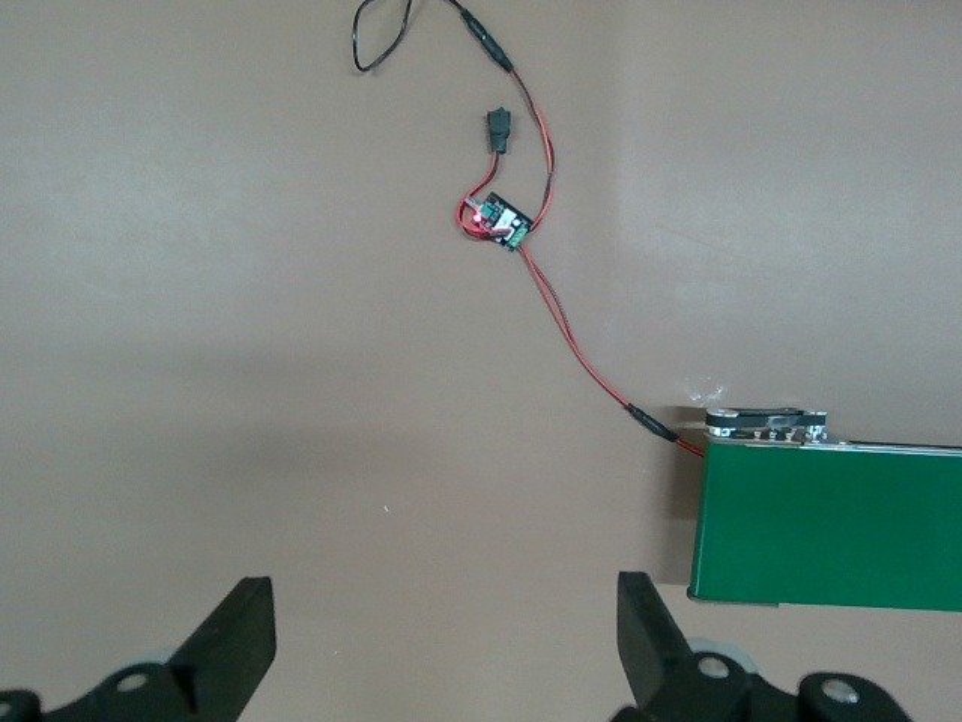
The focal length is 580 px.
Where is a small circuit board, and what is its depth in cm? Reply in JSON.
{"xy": [496, 217], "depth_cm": 54.5}
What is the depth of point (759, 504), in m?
0.53
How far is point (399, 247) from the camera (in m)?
0.56
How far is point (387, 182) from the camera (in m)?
0.55
